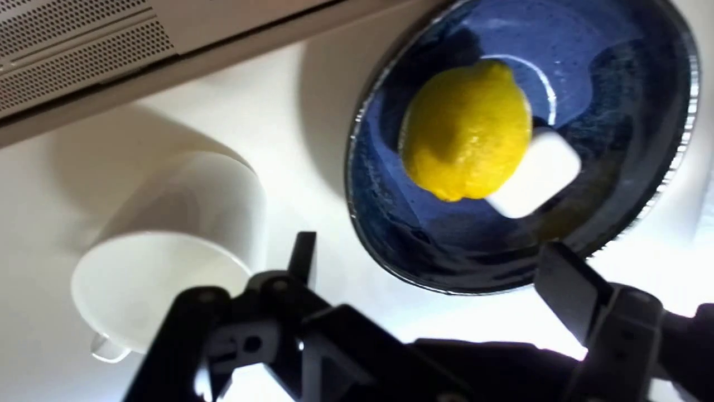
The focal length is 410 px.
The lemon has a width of 7 cm.
